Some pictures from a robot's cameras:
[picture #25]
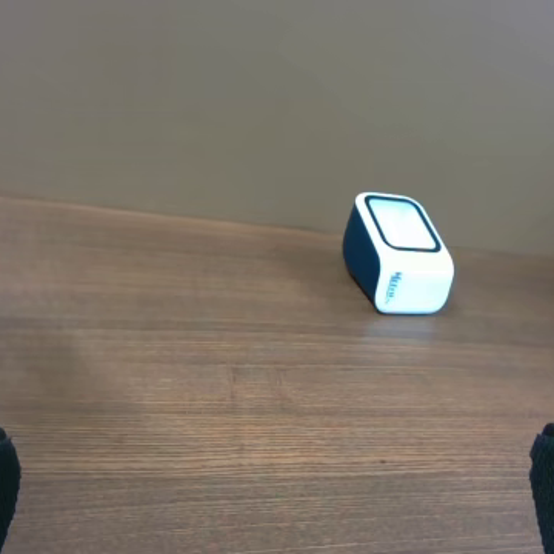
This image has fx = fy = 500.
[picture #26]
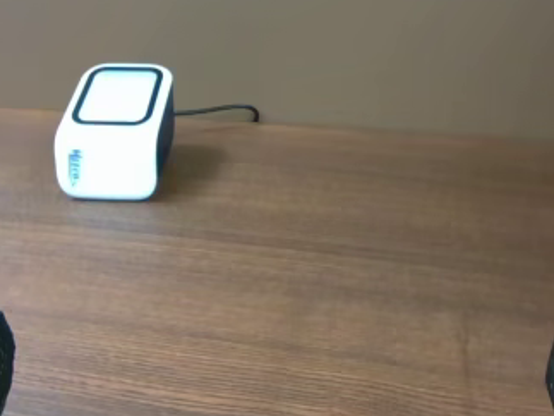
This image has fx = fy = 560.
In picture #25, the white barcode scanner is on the right.
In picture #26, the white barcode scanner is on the left.
